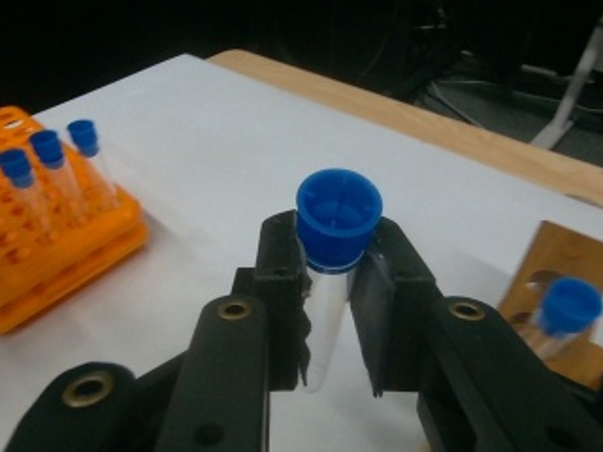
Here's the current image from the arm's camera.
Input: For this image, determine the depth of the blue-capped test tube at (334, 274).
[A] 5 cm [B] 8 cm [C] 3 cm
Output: B
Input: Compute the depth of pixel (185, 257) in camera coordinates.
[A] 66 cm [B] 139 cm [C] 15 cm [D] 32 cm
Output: D
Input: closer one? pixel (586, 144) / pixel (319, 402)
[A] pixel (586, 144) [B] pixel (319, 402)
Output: B
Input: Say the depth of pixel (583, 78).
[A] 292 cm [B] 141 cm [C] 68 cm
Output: B
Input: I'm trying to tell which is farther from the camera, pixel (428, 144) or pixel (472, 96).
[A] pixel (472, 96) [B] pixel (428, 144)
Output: A
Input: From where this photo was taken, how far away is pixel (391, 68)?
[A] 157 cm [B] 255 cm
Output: A
